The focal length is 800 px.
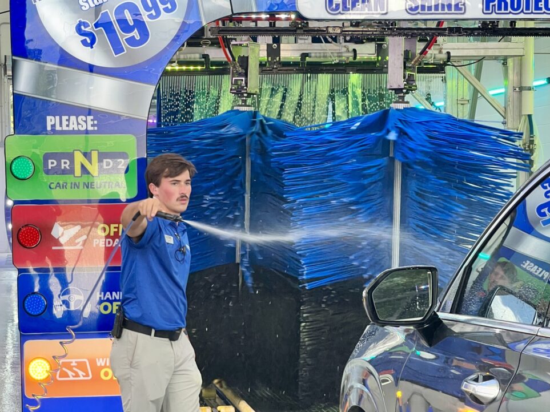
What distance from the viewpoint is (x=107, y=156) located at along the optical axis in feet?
12.4

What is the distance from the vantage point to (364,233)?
5.52m

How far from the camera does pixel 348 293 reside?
5.60 m

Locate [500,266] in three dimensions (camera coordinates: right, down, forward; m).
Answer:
(0.64, 0.17, 2.28)

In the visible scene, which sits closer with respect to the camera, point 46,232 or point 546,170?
point 546,170

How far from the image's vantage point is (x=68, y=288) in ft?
12.5

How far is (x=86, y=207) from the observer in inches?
150

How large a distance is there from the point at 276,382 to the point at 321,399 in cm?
35

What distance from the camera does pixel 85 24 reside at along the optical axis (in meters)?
3.72

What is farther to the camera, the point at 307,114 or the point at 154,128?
the point at 307,114

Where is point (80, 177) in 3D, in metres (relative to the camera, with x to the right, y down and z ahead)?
(-0.92, -0.13, 3.79)

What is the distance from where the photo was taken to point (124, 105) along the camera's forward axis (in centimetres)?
378

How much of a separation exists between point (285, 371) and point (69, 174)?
252cm

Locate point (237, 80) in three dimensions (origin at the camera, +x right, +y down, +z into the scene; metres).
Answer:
(-0.26, -0.86, 5.50)

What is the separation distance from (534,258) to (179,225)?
218 cm

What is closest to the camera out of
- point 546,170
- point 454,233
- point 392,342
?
point 546,170

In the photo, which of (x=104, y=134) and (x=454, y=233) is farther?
(x=454, y=233)

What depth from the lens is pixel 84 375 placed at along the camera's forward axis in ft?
12.6

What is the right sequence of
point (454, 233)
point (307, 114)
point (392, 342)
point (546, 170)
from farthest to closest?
point (307, 114)
point (454, 233)
point (392, 342)
point (546, 170)

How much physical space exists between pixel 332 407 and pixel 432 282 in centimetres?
328

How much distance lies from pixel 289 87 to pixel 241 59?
1.40 m

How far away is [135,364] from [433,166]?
2.60m

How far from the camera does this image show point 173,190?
12.7ft
